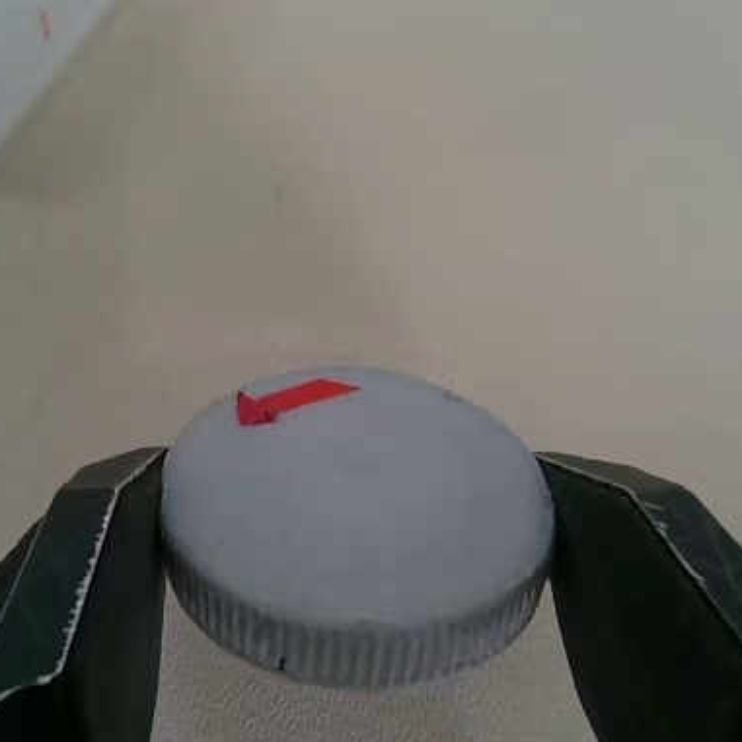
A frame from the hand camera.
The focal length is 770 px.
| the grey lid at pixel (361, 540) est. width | 4.3 centimetres |
